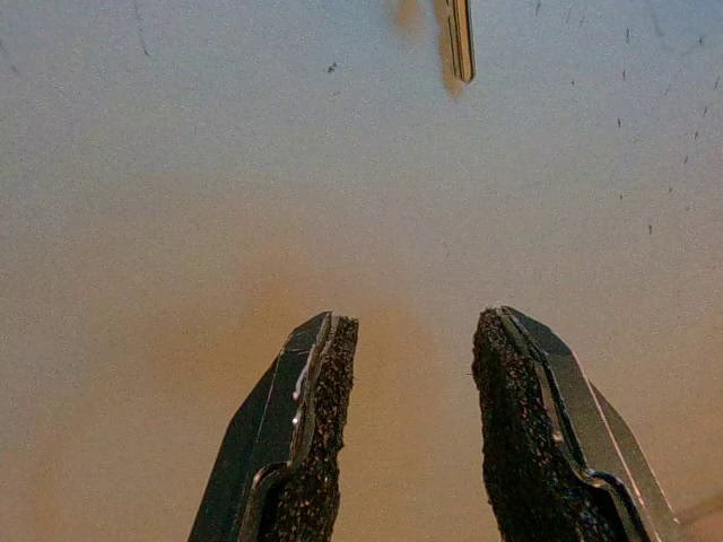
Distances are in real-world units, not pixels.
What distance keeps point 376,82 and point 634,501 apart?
12.3cm

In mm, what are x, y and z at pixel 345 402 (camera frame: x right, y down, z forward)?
(-4, 27, 94)

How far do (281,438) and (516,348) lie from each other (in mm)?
45

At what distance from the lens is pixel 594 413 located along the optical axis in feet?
0.235

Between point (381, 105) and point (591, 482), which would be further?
point (381, 105)

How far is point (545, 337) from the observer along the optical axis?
92mm

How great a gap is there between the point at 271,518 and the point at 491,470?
0.046 meters

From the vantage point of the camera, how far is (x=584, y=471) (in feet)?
0.208

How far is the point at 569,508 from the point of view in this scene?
63mm

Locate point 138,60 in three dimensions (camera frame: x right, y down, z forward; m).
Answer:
(-0.060, -0.055, 0.121)

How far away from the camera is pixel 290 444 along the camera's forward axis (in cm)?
7.0

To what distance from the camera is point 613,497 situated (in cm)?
6.1

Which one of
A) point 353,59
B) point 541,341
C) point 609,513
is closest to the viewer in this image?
point 609,513

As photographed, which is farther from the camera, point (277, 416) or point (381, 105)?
point (381, 105)

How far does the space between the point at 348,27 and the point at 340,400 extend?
0.103 m

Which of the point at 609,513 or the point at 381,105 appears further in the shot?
the point at 381,105

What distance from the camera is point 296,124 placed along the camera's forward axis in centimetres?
14.0

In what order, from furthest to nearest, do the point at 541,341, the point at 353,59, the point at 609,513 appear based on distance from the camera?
the point at 353,59, the point at 541,341, the point at 609,513

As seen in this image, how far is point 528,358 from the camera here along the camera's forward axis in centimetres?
8.2

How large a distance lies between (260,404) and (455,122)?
11.6 cm

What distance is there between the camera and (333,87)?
138mm

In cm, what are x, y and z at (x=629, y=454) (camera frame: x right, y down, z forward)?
(3.8, 2.7, 6.7)
